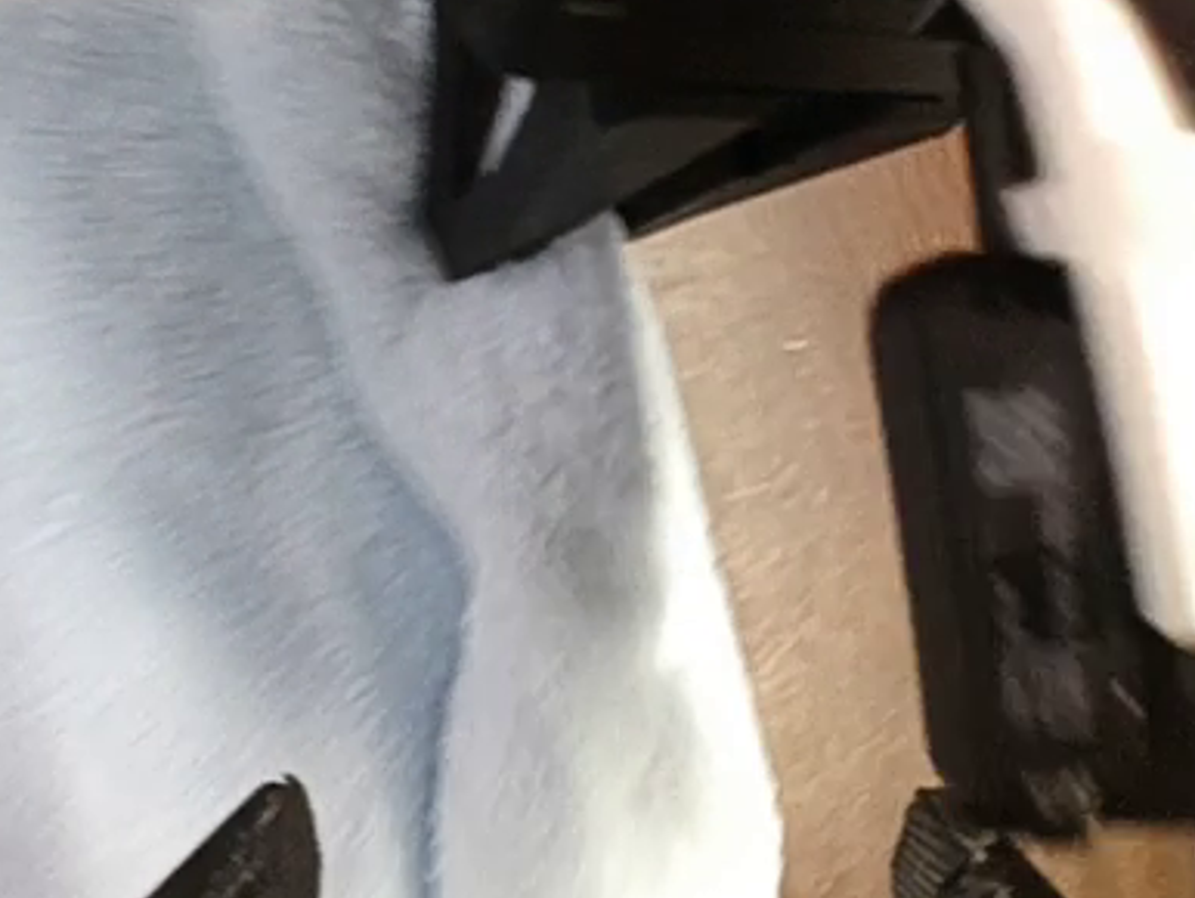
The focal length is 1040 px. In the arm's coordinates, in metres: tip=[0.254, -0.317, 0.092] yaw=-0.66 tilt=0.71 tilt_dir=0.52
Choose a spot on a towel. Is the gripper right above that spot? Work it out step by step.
Towel: at (66, 475)
Where the gripper would land: (463, 714)
Error right in the image ≈ -0.067 m
Error up in the image ≈ 0.038 m
Image right, in the arm's axes = (cos(yaw), sin(yaw)) = (cos(-0.66), sin(-0.66)) = (0.790, -0.613)
Image up, in the arm's axes = (-sin(yaw), cos(yaw)) = (0.613, 0.790)
Move = error right × image right + error up × image up = -0.067 × (0.790, -0.613) + 0.038 × (0.613, 0.790) = (-0.030, 0.071) m
Target = tip + move = (0.254, -0.317) + (-0.030, 0.071) = (0.224, -0.246) m
Length of the move = √((-0.030)² + 0.071²) = 0.077 m
Lined up (within 0.02 m)? 0.077 ≥ 0.02, so no
